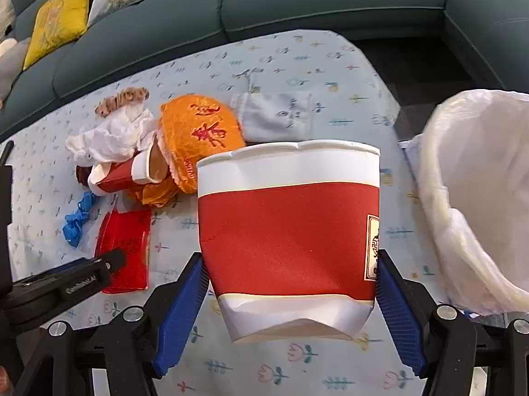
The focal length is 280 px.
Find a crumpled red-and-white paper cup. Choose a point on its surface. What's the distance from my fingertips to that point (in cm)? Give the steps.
Where the fingertips would meet: pixel (292, 264), depth ≈ 12.9 cm
Crumpled red-and-white paper cup: pixel (288, 226), depth ≈ 11.1 cm
Forward = object depth - fingertip depth = 11.1 - 12.9 = -1.8 cm
Right of the fingertips ≈ -0.2 cm
Down from the fingertips ≈ -2.1 cm
Distance = √(forward² + right² + down²) = √((-1.8)² + (-0.2)² + (-2.1)²) = 2.8 cm
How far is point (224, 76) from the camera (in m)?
0.38
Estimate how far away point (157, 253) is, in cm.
25.6
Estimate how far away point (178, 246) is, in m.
0.26
